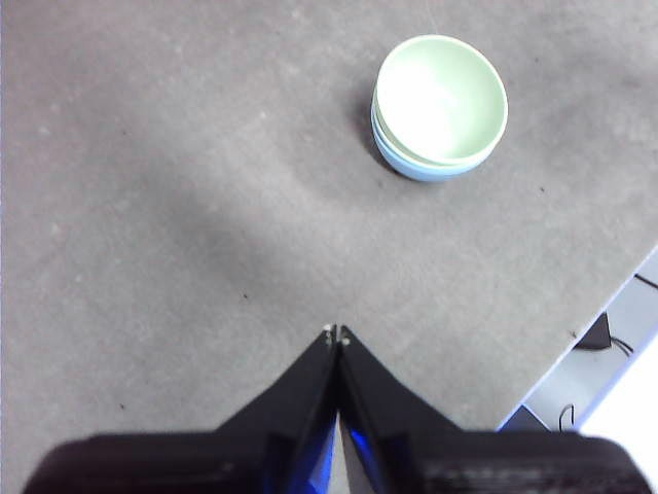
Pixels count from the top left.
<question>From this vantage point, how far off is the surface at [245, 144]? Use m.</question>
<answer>About 0.541 m</answer>
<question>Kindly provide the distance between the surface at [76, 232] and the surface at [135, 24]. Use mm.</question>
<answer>About 289 mm</answer>
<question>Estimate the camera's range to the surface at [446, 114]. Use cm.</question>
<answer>About 54.5 cm</answer>
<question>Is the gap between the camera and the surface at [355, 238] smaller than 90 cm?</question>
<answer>Yep</answer>
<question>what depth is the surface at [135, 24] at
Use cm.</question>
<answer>About 59.8 cm</answer>
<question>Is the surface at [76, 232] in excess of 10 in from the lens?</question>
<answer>Yep</answer>
